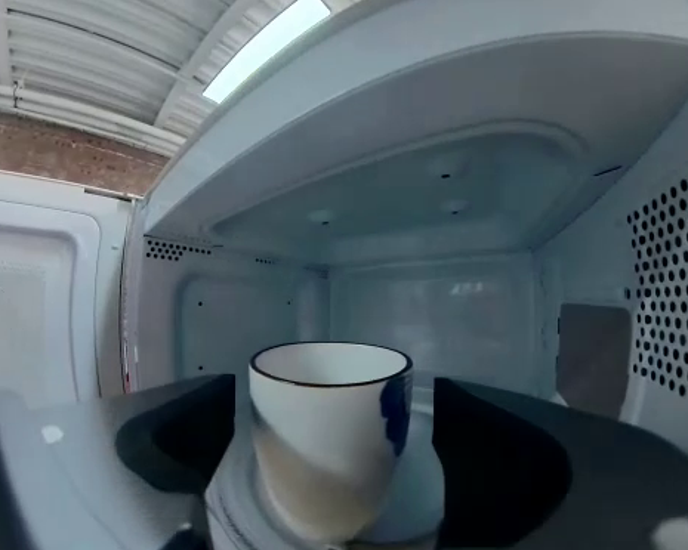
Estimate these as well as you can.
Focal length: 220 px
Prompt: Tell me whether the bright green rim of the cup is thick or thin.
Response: The rim is dark, not green, and thin.

Prompt: Based on this photo, what's the distance between the white cup seen at (x=327, y=433) and the point at (x=345, y=460)? Reply in plain English.
Response: Roughly 1.1 centimeters in a straight line.

Prompt: Camera distance of the white cup seen at (x=327, y=433)? Reply in plain English.
Response: The depth is 5.4 centimeters.

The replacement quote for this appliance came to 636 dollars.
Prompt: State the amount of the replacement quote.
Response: The replacement quote was 636 dollars.

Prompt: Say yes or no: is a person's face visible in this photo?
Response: No, there is no person's face in view.

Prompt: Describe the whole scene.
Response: A white cup with blue and tan decoration sits on a round plate inside an open microwave, between two dark gripper fingers. The microwave's pale interior has perforated vents on its sides. Above it, a corrugated ceiling with a bright light and part of a brick wall can be seen.

